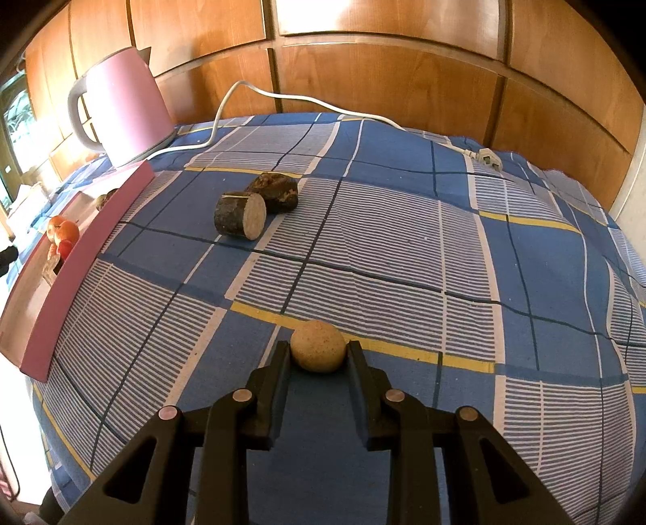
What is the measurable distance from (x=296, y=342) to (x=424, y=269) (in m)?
0.10

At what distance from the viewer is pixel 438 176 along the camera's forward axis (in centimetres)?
22.6

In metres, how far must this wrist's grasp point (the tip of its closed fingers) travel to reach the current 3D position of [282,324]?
0.03

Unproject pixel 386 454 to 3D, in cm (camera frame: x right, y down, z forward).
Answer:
(3.2, 8.0, 9.2)

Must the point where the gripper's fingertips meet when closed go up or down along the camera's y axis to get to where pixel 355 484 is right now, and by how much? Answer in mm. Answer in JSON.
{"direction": "down", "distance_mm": 55}

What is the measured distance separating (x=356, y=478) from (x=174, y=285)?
0.544 feet

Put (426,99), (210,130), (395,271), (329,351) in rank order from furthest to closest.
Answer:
(210,130) > (426,99) > (395,271) > (329,351)

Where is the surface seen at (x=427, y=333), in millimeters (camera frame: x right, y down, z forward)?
(63, 30, 131)

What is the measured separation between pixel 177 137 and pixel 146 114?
93mm

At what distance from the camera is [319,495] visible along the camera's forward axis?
0.264ft

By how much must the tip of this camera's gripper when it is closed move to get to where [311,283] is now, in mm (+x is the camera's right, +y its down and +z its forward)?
(-5, -35, 27)

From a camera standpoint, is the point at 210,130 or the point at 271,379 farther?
the point at 210,130

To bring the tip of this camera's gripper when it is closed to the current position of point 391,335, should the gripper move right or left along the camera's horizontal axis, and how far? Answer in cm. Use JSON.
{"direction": "right", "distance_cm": 4.0}

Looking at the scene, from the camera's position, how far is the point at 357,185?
22.3 centimetres

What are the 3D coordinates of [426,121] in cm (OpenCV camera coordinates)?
(18.5, -27.3, 33.0)

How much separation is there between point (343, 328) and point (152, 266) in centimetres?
15.8

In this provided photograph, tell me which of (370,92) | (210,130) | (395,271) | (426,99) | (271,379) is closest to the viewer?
(271,379)

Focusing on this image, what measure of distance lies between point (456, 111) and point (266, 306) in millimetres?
425

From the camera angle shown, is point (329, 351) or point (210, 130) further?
point (210, 130)

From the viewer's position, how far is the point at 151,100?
0.907 ft

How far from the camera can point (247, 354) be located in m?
0.13

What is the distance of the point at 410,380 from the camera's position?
0.379 ft

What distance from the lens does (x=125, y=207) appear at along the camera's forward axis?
0.22 m

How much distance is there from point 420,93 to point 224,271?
1.316 feet

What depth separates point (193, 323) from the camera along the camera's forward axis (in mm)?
140

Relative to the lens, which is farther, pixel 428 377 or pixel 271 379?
pixel 428 377

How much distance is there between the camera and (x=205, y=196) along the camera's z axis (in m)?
0.23
